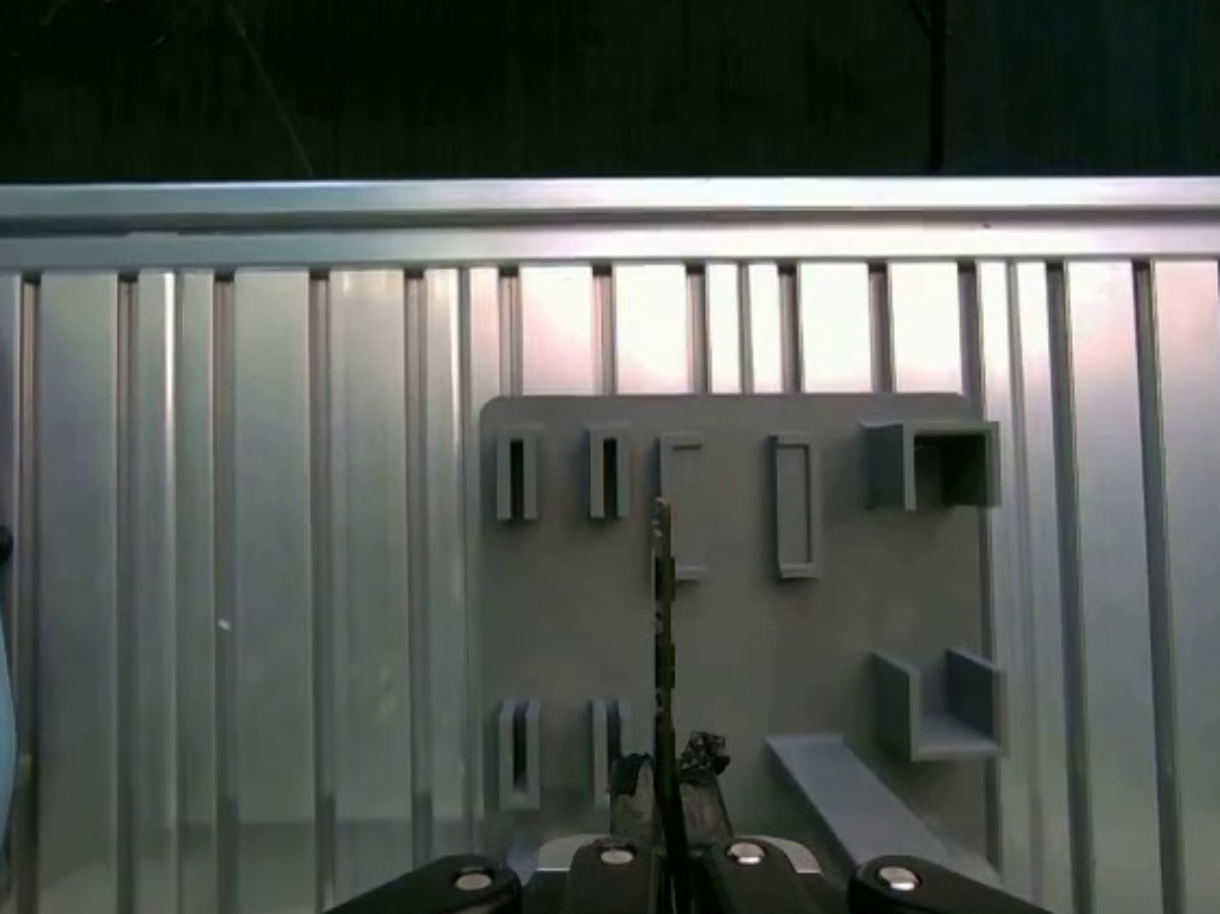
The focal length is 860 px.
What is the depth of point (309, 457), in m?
0.354
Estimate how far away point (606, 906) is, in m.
0.099
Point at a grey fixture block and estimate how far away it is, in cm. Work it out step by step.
Pixel: (960, 730)
Edges: (873, 705), (1004, 705)
Size in pixels = 1004 - 873 = 131 px
Real size ~ 4.9 cm
Depth = focal length * real size / size in pixels = 860 * 4.9 / 131 = 32.2 cm
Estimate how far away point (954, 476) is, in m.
0.349
